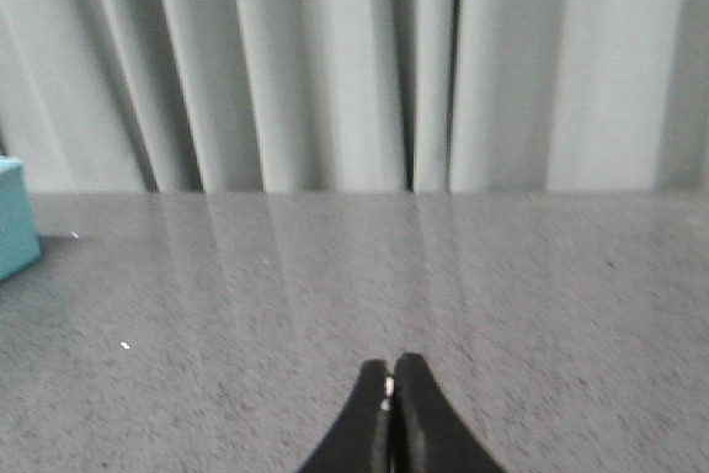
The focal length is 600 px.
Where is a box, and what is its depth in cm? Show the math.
Location: (20, 250)
Edges: (20, 161), (20, 269)
Span in pixels = 269 - 161 = 108 px
True span ≈ 10.6 cm
Distance from the camera = focal length · true span / span in pixels = 600 · 10.6 / 108 = 58.9 cm
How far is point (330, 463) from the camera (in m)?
0.08
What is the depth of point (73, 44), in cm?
74.5
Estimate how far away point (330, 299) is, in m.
0.52
